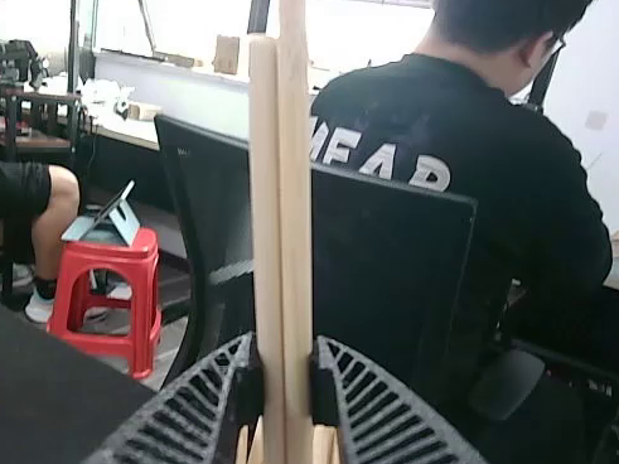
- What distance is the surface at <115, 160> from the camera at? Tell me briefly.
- From the viewpoint of this photo, the surface at <115, 160> is 223.7 centimetres away.
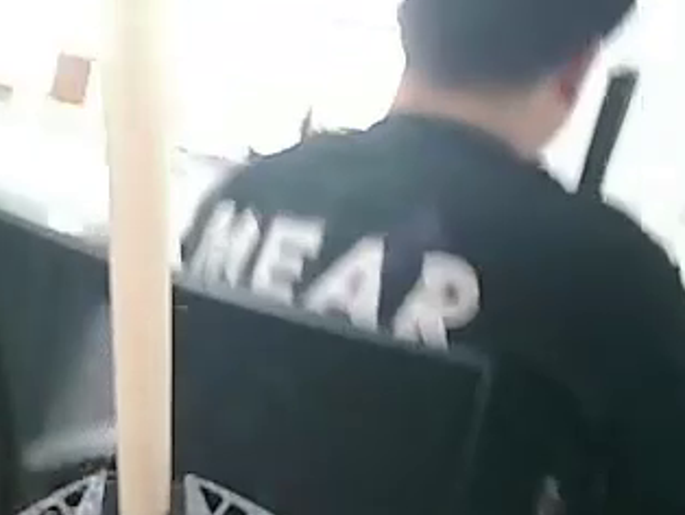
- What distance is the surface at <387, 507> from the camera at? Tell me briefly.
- From the viewpoint of this photo, the surface at <387, 507> is 66.2 centimetres away.
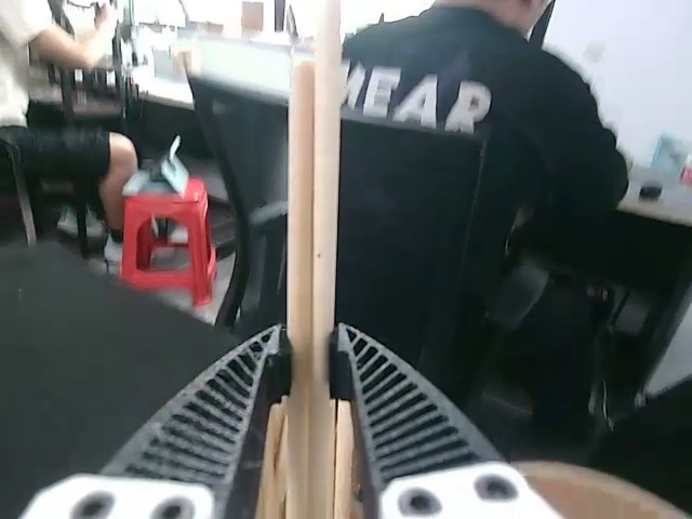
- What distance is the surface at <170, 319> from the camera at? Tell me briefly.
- From the viewpoint of this photo, the surface at <170, 319> is 46.5 centimetres away.
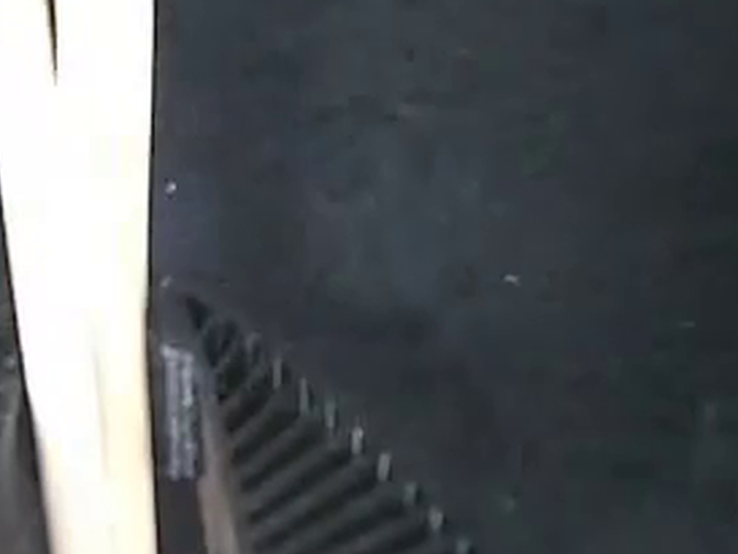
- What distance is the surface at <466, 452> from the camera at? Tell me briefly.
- From the viewpoint of this photo, the surface at <466, 452> is 16.6 centimetres away.
